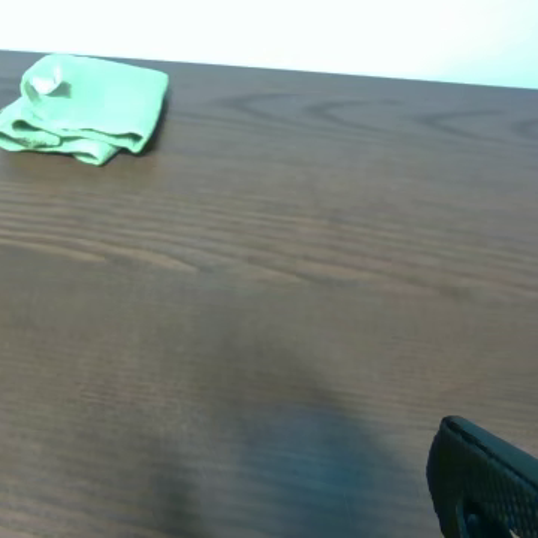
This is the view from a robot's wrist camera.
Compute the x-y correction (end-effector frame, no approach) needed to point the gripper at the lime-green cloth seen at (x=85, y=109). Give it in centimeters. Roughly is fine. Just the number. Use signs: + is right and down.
[-10, -1]
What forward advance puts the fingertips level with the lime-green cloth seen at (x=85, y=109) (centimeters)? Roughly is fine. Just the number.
37
